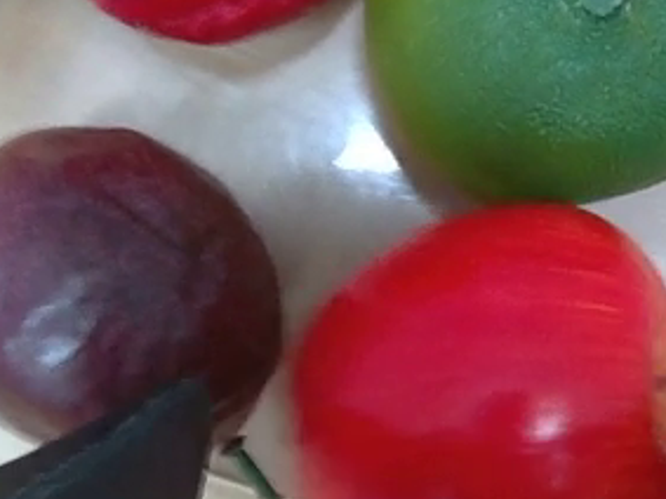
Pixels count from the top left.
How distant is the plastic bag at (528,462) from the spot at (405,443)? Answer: Not in this picture.
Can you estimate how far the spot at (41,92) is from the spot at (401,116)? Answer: 3.3 inches.
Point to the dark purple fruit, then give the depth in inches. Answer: (92,283), 6.1 inches
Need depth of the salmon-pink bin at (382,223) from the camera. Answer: Can't see any salmon-pink bin.
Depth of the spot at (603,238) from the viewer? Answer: 5.7 inches.
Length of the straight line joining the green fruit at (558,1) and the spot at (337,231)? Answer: 3.1 inches.
